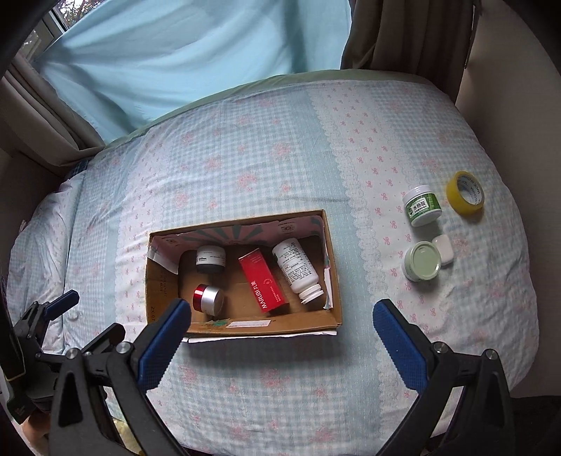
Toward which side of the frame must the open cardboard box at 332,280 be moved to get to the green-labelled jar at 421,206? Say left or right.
Right

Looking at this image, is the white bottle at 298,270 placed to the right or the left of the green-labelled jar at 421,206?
Left

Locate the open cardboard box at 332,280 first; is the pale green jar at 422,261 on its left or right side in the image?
Right

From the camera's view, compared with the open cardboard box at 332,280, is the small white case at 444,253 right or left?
Right

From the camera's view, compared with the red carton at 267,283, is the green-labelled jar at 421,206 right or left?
Right

